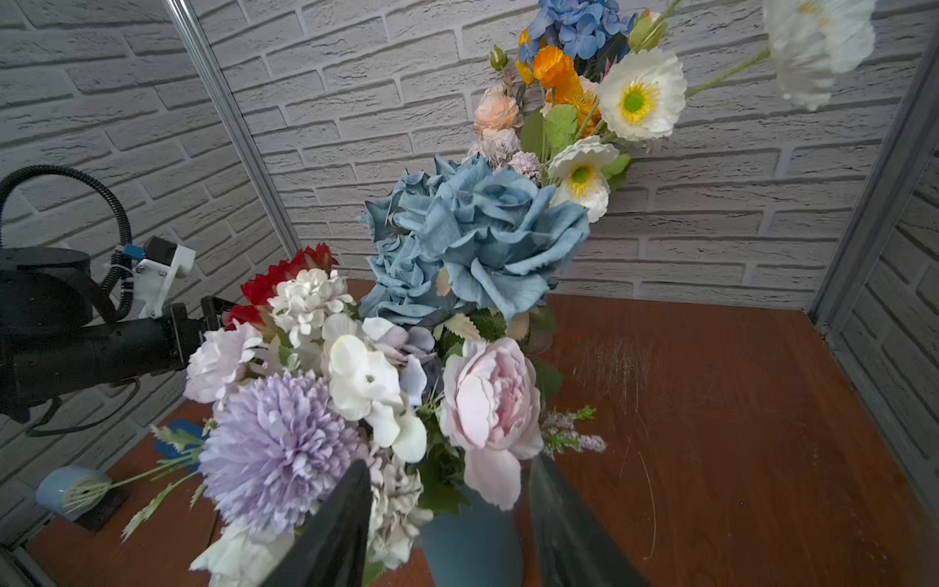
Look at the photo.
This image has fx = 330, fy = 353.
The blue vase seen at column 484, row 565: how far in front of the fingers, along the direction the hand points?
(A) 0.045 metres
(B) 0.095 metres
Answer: (B)
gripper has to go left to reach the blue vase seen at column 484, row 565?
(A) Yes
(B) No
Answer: (B)
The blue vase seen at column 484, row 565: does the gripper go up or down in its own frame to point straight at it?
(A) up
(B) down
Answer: (B)
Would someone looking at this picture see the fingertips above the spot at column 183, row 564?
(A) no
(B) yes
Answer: (B)
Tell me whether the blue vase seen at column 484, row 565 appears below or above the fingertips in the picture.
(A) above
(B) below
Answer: (B)
